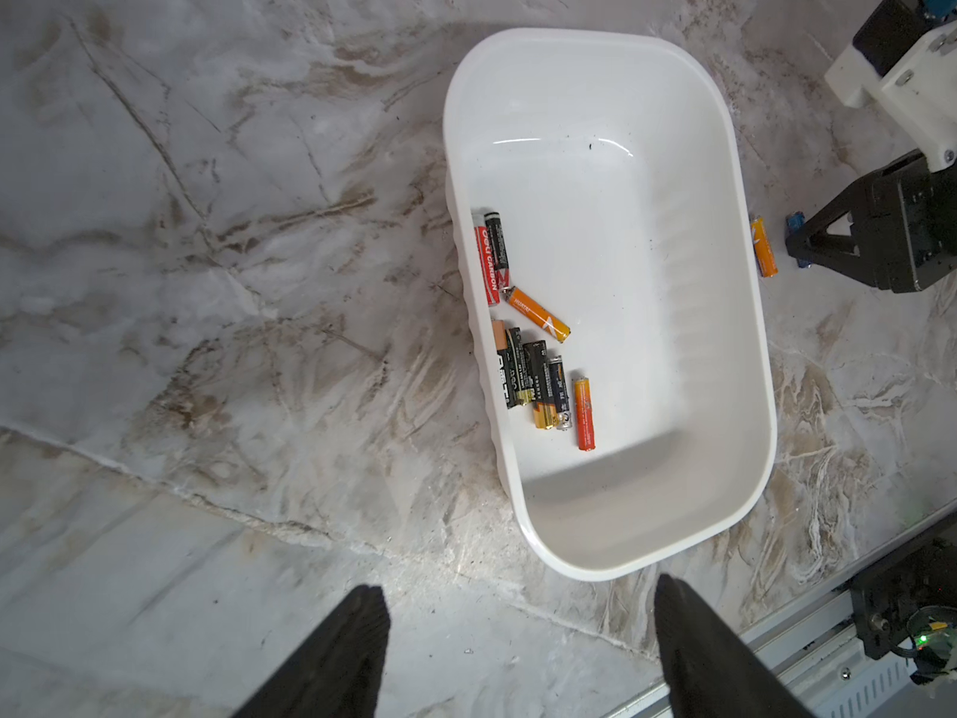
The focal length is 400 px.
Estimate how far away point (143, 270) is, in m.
0.187
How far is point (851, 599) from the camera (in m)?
0.355
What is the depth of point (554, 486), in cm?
25.5
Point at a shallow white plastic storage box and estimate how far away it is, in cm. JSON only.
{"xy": [590, 140], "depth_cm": 26.0}
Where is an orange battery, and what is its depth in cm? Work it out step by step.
Position in the image: (523, 303)
Edge pixels: (505, 289), (567, 337)
Size in the image = √((567 − 505)² + (337 − 289)²) = 78 px
Real size ≈ 4.7 cm
Depth = focal length × real size ÷ size in the image = 400 × 4.7 ÷ 78 = 24.1 cm
